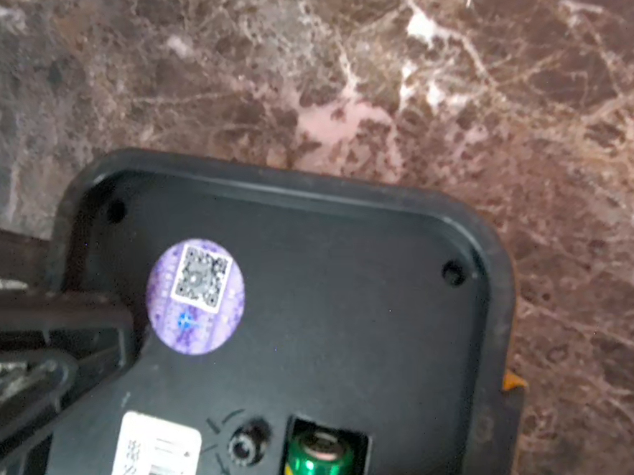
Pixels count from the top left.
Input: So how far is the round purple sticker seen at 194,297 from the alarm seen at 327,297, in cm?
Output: approx. 2.9 cm
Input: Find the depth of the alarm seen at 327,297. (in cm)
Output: approx. 9.8 cm
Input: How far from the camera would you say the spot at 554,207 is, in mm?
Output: approx. 128 mm
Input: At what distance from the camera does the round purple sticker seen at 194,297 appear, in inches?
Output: approx. 4.0 in
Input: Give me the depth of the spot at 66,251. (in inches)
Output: approx. 4.1 in
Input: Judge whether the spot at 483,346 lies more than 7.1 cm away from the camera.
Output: yes
